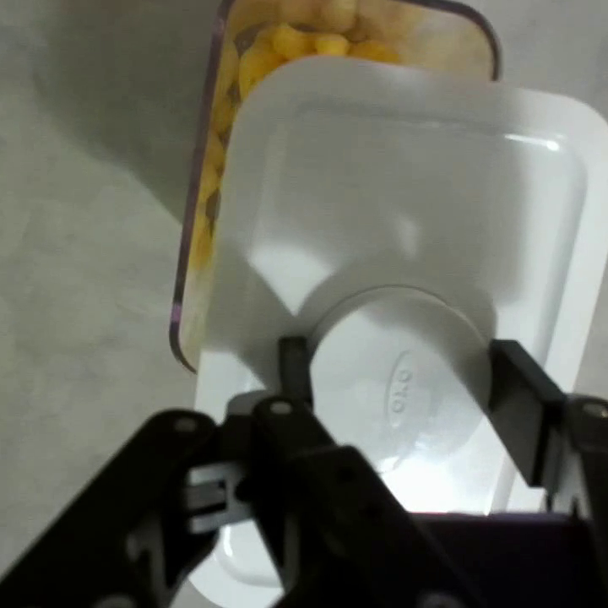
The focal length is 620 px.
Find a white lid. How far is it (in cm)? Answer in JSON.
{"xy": [423, 187], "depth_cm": 17.5}
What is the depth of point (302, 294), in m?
0.176
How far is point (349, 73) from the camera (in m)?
0.167
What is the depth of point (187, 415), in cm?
11.9
